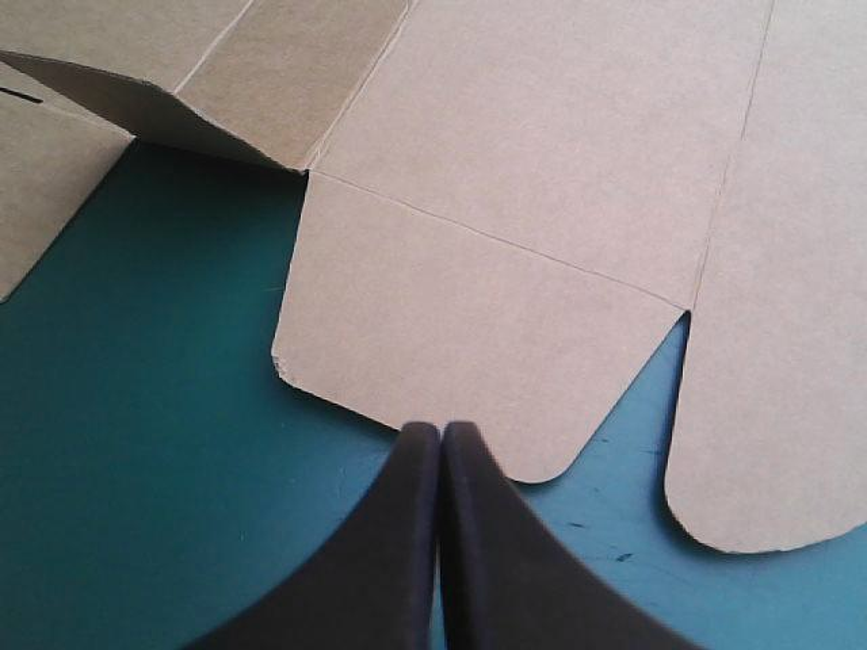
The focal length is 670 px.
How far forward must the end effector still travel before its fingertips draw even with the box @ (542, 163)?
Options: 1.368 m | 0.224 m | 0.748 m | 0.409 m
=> 0.224 m
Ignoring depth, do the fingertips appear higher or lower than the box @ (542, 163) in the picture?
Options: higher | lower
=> lower
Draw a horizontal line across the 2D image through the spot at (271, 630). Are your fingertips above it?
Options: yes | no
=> yes
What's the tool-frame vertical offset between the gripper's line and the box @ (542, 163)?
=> up 0.018 m
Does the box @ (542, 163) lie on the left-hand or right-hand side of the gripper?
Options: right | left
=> right
